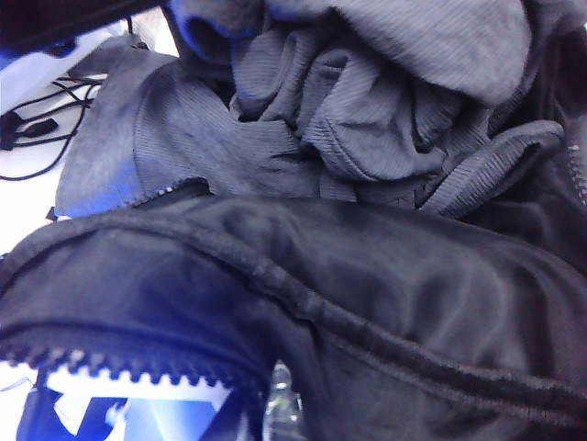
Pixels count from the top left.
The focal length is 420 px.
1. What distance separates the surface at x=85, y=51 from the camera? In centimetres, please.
Depth: 57.8 centimetres.
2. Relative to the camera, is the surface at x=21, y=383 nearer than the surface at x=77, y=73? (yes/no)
yes
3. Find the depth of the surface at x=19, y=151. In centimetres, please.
It's 51.0 centimetres away.
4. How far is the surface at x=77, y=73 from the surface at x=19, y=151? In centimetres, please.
It's about 15.2 centimetres.
